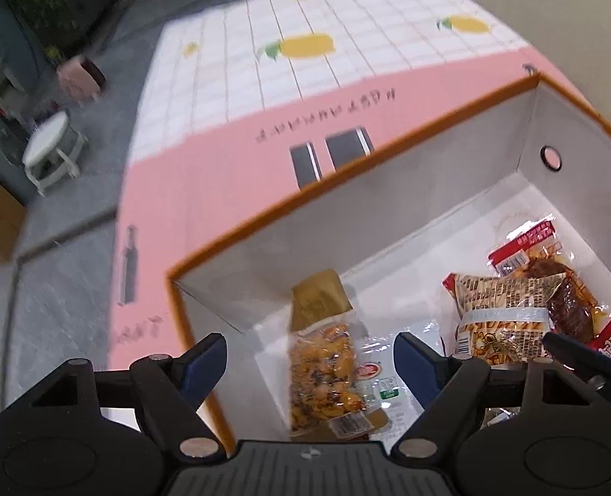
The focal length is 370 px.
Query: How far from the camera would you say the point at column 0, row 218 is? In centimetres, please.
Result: 107.4 cm
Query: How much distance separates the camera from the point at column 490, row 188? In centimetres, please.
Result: 29.6 cm
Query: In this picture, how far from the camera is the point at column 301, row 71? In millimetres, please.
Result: 454 mm
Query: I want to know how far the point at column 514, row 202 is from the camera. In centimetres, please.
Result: 28.5 cm
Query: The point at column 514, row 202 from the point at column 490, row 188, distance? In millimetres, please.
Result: 26 mm
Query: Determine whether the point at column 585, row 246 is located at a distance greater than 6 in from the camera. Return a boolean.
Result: true
